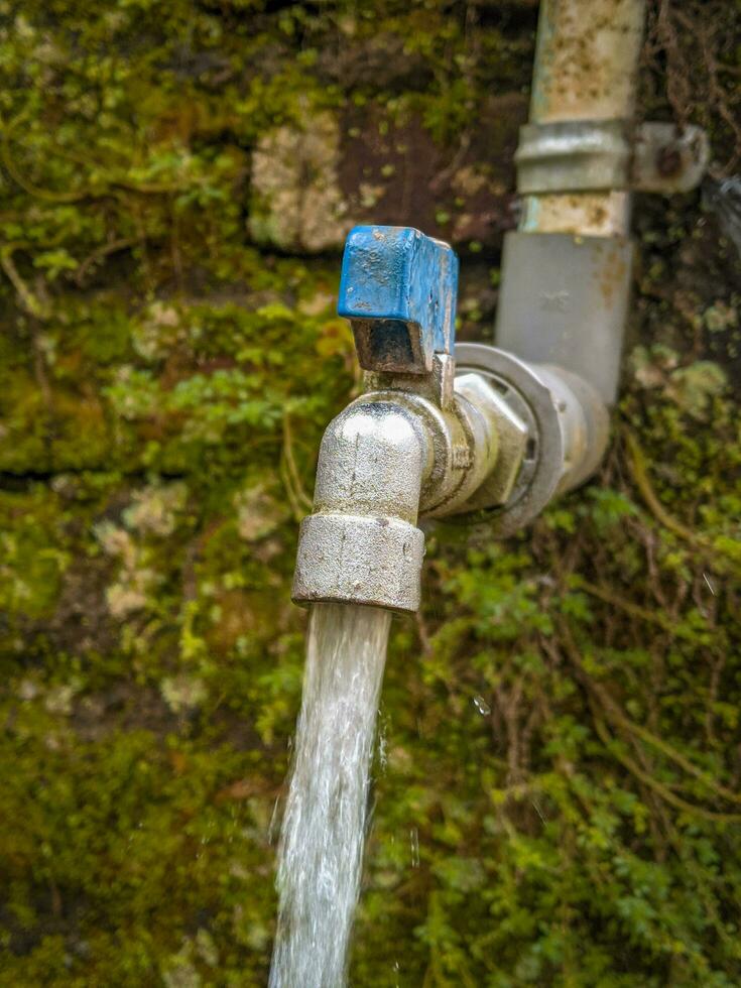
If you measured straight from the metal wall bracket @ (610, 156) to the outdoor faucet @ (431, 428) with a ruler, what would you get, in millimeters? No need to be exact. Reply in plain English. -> As the crow flies, the metal wall bracket @ (610, 156) to the outdoor faucet @ (431, 428) is 127 mm.
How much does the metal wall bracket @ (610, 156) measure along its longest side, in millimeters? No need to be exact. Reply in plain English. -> The overall length of the metal wall bracket @ (610, 156) works out to 50 mm.
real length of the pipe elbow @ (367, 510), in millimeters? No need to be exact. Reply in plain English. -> The physical length of the pipe elbow @ (367, 510) comes to roughly 39 mm.
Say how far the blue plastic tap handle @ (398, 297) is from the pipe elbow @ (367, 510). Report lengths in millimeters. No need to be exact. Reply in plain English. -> Taking depth into account, the blue plastic tap handle @ (398, 297) and the pipe elbow @ (367, 510) are 40 mm apart.
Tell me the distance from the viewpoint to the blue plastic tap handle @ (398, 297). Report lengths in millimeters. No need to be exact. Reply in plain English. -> The distance between the lens and the blue plastic tap handle @ (398, 297) is 280 mm.
